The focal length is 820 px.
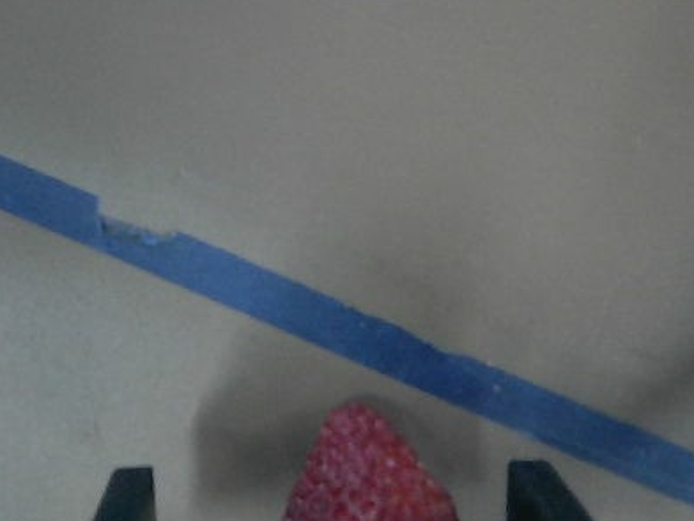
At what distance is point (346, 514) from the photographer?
14.0cm

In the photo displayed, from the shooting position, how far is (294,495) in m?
0.147

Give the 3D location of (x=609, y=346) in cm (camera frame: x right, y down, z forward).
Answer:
(4.9, 1.6, 16.0)

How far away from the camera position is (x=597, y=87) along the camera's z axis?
6.01 inches

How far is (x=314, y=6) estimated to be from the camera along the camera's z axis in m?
0.149

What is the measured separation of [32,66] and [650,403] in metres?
0.133

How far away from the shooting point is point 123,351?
15.8 centimetres

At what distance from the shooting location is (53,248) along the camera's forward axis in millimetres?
155

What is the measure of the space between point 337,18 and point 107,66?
44 mm

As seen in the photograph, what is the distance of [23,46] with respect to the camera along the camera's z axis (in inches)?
5.85

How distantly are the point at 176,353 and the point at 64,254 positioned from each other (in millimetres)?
29

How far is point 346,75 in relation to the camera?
151 mm

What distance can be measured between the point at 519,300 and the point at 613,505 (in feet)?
0.144

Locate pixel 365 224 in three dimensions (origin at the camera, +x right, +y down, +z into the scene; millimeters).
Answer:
(3, -7, 156)

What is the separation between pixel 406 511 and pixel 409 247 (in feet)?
0.153

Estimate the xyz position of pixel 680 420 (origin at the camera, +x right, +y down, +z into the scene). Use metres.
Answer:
(0.062, 0.030, 0.163)

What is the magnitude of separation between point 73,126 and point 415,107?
6.5 cm

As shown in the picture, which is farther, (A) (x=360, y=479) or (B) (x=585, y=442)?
(B) (x=585, y=442)

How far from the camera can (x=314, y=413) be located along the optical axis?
161mm
